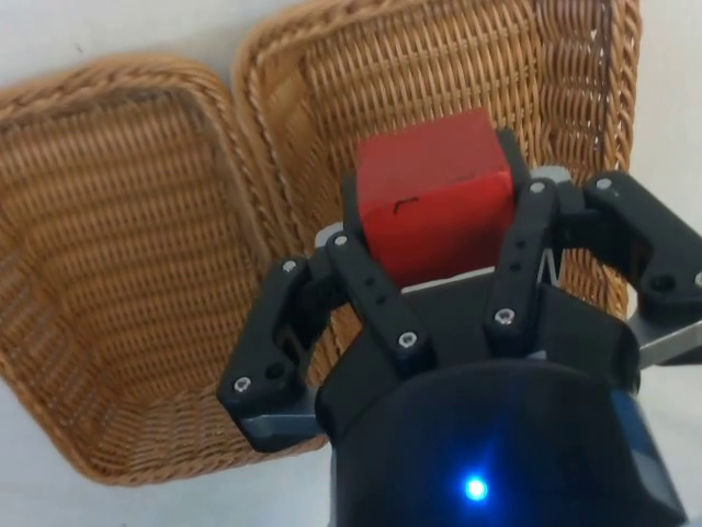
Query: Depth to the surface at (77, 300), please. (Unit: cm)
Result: About 45 cm
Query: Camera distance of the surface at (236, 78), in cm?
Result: About 31 cm
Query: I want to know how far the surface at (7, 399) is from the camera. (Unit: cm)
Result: About 52 cm
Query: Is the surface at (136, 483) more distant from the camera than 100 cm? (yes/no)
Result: No
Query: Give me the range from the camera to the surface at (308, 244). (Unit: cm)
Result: About 37 cm
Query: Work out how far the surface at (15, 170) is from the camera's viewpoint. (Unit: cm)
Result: About 39 cm
